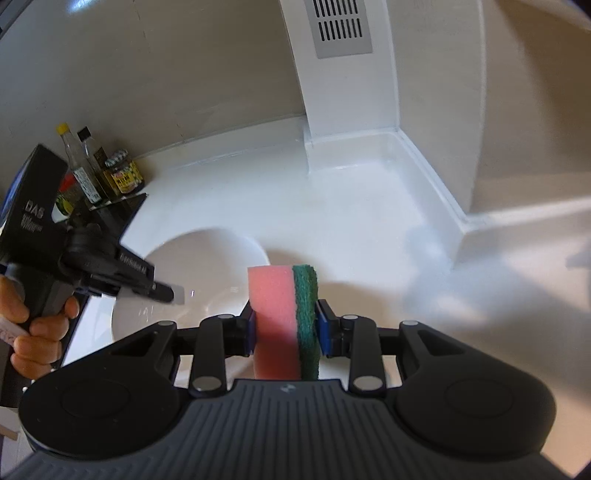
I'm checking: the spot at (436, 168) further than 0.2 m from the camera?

Yes.

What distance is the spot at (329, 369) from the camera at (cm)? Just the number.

20.8

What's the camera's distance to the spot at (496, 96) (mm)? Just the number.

141

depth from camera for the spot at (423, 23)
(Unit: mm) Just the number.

189

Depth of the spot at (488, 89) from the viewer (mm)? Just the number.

139

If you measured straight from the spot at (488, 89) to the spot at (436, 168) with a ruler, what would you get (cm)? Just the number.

14.4

